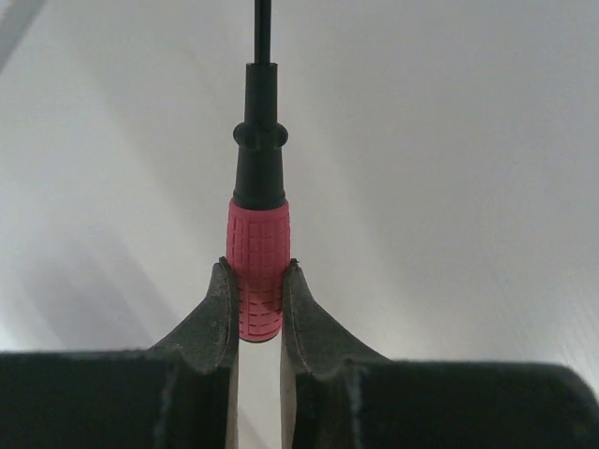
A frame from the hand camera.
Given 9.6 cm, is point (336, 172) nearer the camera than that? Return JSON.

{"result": false}

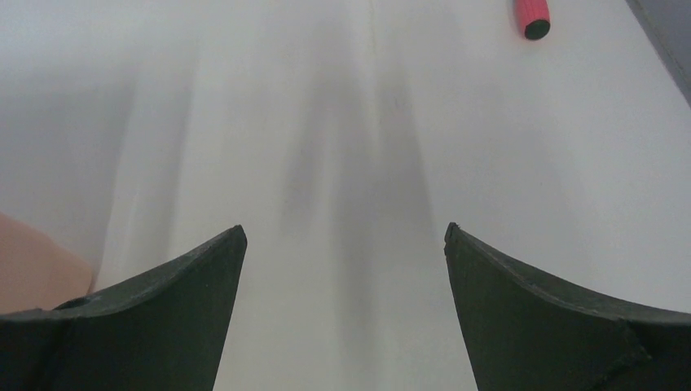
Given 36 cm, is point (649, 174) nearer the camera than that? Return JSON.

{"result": true}

